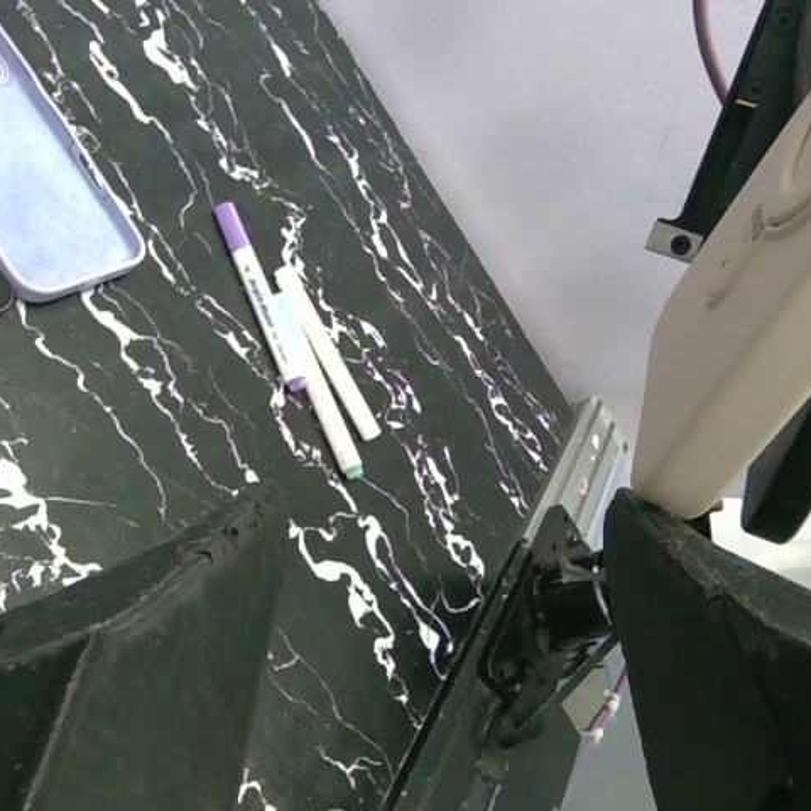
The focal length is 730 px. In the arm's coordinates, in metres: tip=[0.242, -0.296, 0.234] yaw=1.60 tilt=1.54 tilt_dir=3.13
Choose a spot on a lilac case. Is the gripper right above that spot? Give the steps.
Lilac case: at (5, 152)
Spot straight below the gripper: (443, 499)
Gap right in the picture ~ -0.079 m
Gap up in the picture ~ 0.227 m
Picture right, in the arm's axes = (cos(yaw), sin(yaw)) = (cos(1.60), sin(1.60)) = (-0.029, 1.000)
Picture up, in the arm's axes = (-sin(yaw), cos(yaw)) = (-1.000, -0.029)
Move = gap right * picture right + gap up * picture up = -0.079 * (-0.029, 1.000) + 0.227 * (-1.000, -0.029) = (-0.225, -0.086) m
New position = tip + move = (0.242, -0.296) + (-0.225, -0.086) = (0.017, -0.382) m
Distance to move = sqrt((-0.225)**2 + (-0.086)**2) = 0.241 m
Lined up (within 0.02 m)? 0.241 >= 0.02, so no
